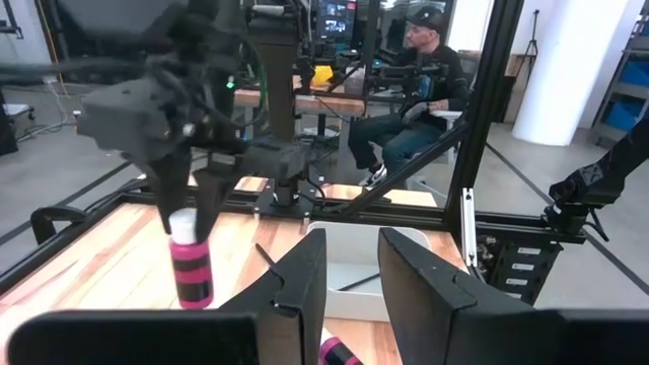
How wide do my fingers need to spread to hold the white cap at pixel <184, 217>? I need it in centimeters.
2.1 centimeters

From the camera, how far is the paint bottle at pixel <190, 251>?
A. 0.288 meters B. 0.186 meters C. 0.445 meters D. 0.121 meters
A.

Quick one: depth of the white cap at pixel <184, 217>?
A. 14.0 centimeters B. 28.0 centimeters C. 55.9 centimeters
B.

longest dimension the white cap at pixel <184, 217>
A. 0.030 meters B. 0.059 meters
A.

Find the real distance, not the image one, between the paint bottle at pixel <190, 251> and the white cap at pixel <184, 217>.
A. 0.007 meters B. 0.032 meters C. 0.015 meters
B.

